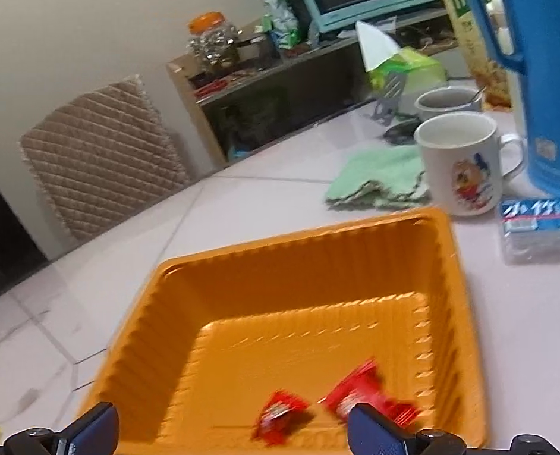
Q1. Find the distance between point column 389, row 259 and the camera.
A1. About 35.6 cm

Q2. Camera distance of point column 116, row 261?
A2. About 62.8 cm

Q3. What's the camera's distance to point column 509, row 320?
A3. About 30.5 cm

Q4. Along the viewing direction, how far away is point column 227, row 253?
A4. About 39.5 cm

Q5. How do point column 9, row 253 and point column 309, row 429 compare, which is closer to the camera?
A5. Point column 309, row 429

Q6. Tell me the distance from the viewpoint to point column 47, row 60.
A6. About 127.5 cm

